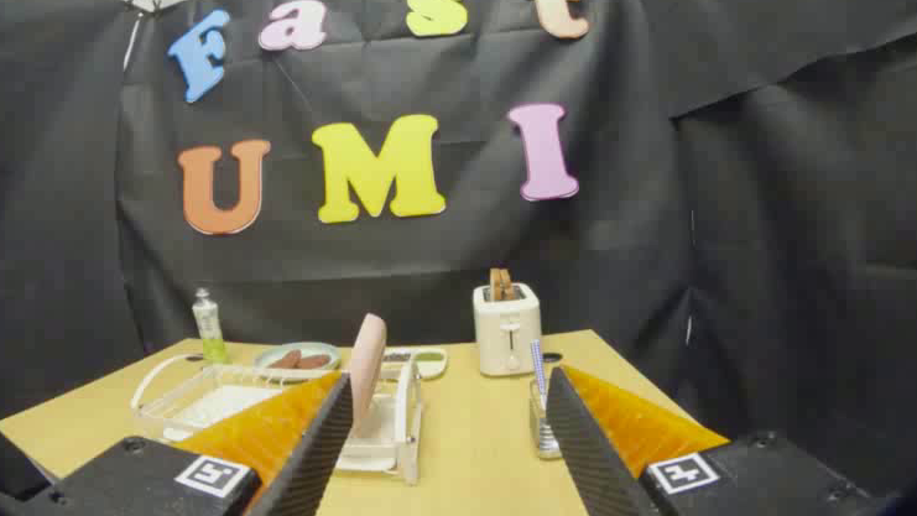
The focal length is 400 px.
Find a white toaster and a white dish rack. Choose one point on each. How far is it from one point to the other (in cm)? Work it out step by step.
White toaster: at (504, 317), depth: about 70.6 cm
White dish rack: at (228, 387), depth: about 60.6 cm
Offset in the image plane: about 54.5 cm
Depth offset = 70.6 - 60.6 = 10.0 cm
Distance = sqrt(offset in the image plane^2 + depth offset^2) = sqrt(54.5^2 + 10.0^2) = 55.4 cm
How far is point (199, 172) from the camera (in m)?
1.037
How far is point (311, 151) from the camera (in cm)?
105.5
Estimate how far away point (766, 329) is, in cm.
68.6
